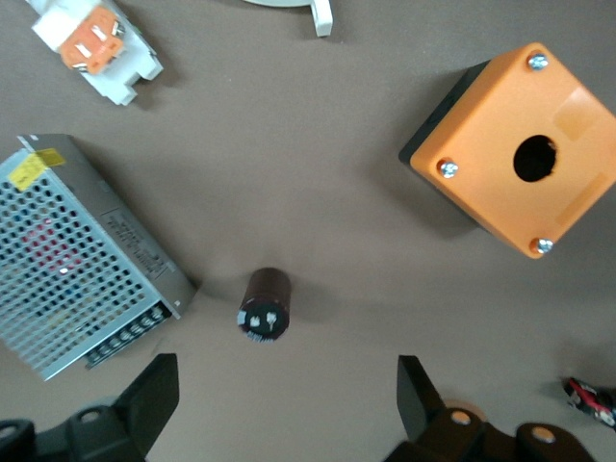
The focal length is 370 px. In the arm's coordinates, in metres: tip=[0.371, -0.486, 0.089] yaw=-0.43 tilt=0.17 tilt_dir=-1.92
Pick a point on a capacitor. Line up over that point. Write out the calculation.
Capacitor: at (265, 303)
Going straight down, the gripper lands at: (291, 320)
Gap right in the picture ≈ -0.014 m
Gap up in the picture ≈ 0.011 m
Picture right, in the arm's axes = (cos(yaw), sin(yaw)) = (cos(-0.43), sin(-0.43)) = (0.909, -0.417)
Picture up, in the arm's axes = (-sin(yaw), cos(yaw)) = (0.417, 0.909)
Move = gap right × picture right + gap up × picture up = -0.014 × (0.909, -0.417) + 0.011 × (0.417, 0.909) = (-0.008, 0.016) m
New position = tip + move = (0.371, -0.486) + (-0.008, 0.016) = (0.363, -0.470) m
Distance to move = √((-0.008)² + 0.016²) = 0.018 m
Lined up to begin with (within 0.02 m)? 0.018 < 0.02, so yes
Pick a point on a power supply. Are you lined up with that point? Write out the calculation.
Power supply: at (72, 249)
Going straight down, the gripper lands at: (291, 320)
Gap right in the picture ≈ -0.121 m
Gap up in the picture ≈ 0.043 m
Picture right, in the arm's axes = (cos(yaw), sin(yaw)) = (cos(-0.43), sin(-0.43)) = (0.909, -0.417)
Picture up, in the arm's axes = (-sin(yaw), cos(yaw)) = (0.417, 0.909)
Move = gap right × picture right + gap up × picture up = -0.121 × (0.909, -0.417) + 0.043 × (0.417, 0.909) = (-0.092, 0.090) m
New position = tip + move = (0.371, -0.486) + (-0.092, 0.090) = (0.279, -0.396) m
Distance to move = √((-0.092)² + 0.090²) = 0.129 m
Lined up (within 0.02 m)? 0.129 ≥ 0.02, so no
